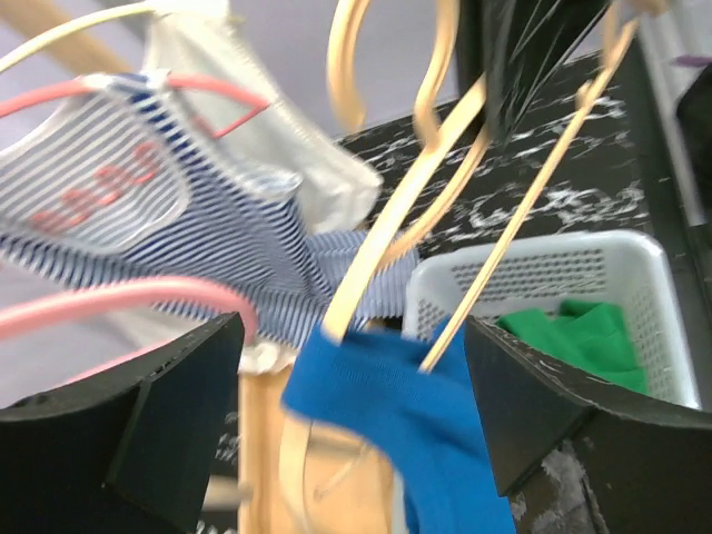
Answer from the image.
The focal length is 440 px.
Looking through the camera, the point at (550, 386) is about 0.087 metres away.
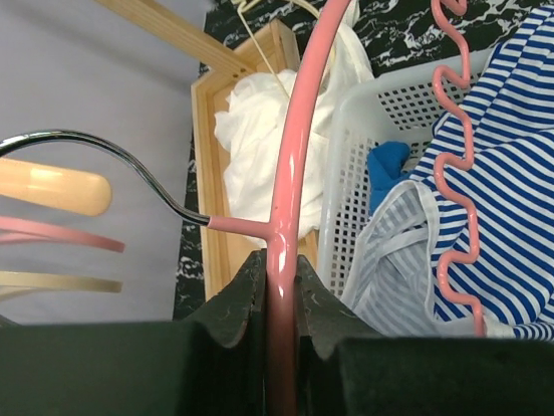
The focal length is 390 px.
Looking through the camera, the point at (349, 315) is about 0.087 metres away.
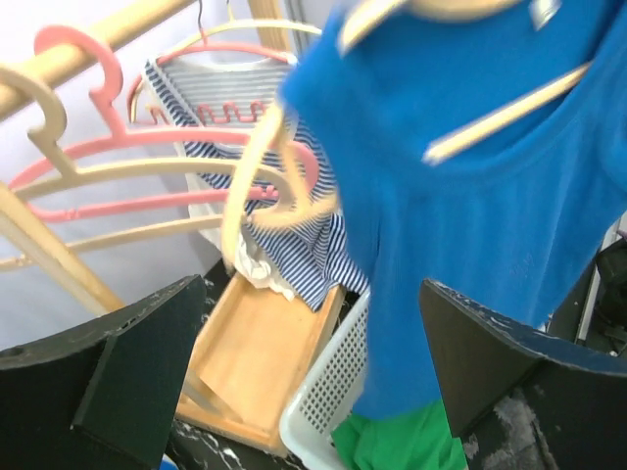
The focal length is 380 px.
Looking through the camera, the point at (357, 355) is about 0.634 metres away.
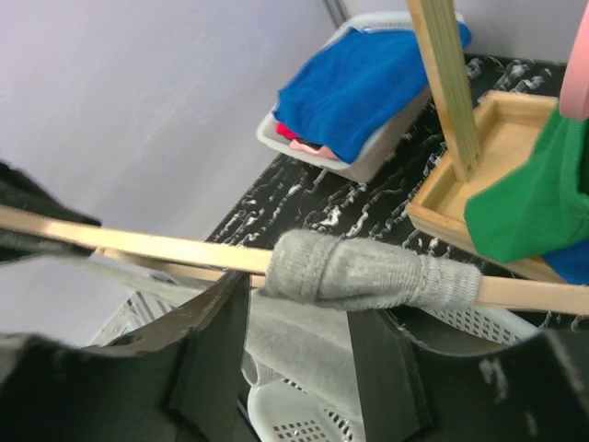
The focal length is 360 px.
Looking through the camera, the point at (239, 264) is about 0.118 metres away.
